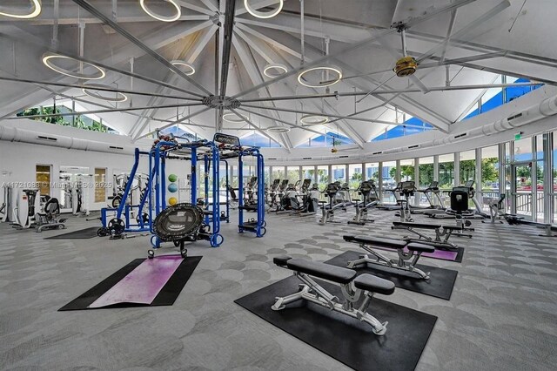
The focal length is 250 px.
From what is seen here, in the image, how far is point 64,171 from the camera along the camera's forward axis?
465 inches

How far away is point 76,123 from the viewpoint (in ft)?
40.5

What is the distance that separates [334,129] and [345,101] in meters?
3.43

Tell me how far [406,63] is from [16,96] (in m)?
11.7

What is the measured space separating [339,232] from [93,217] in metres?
10.2

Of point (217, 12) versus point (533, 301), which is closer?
point (533, 301)

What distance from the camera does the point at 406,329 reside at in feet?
7.38

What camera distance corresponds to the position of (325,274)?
2396mm

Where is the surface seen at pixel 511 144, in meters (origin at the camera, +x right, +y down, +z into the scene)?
(8.47, -1.50, 9.02)

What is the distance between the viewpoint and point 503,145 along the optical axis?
940 cm

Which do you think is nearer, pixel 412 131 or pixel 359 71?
pixel 359 71

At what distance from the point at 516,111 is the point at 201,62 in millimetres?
11979

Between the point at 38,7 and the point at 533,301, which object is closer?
the point at 533,301

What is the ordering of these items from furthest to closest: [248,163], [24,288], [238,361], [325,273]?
[248,163]
[24,288]
[325,273]
[238,361]

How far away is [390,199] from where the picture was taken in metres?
16.1

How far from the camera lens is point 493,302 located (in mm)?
2730

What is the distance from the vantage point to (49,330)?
88.6 inches

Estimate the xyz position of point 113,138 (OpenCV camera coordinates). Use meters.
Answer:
(-9.05, -2.60, 13.61)

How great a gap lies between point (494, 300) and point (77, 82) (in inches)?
471

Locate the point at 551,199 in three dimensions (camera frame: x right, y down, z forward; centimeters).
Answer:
(812, 43, 739)

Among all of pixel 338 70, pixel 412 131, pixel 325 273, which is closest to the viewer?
pixel 325 273

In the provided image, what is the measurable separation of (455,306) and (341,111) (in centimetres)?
1228

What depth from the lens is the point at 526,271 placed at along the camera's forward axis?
3.67 meters
